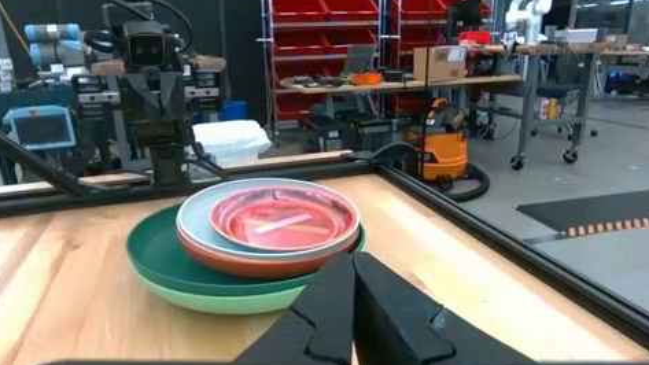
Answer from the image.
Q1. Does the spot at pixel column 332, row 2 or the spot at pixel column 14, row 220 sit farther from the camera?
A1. Farther: the spot at pixel column 332, row 2

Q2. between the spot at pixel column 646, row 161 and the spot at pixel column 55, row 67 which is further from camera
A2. The spot at pixel column 646, row 161, I'd say.

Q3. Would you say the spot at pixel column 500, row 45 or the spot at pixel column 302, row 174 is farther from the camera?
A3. The farther one is the spot at pixel column 500, row 45.

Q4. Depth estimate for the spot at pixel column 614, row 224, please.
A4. Roughly 265 centimeters from the viewpoint.

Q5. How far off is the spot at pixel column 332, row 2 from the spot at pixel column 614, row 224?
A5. It's about 302 centimeters.

